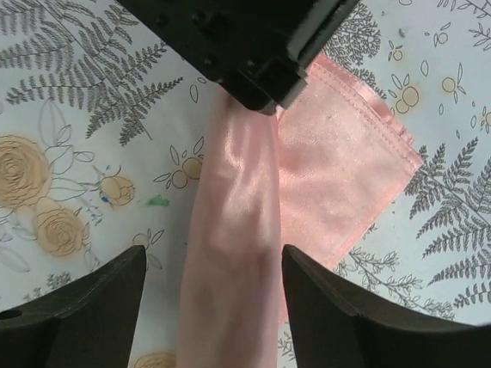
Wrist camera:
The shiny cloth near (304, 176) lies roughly 76 mm from the fingertips.
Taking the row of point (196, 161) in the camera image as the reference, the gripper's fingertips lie below it.
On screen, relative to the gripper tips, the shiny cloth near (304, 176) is higher.
